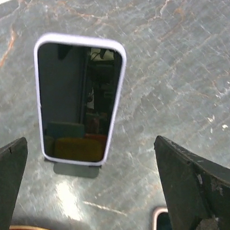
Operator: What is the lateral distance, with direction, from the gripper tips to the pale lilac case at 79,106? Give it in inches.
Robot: 0.4 inches left
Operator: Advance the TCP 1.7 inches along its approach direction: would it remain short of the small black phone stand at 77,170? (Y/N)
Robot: Y
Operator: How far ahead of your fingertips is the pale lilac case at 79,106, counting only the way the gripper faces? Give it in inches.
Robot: 2.3 inches
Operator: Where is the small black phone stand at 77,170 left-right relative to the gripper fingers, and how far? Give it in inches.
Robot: 0.9 inches left
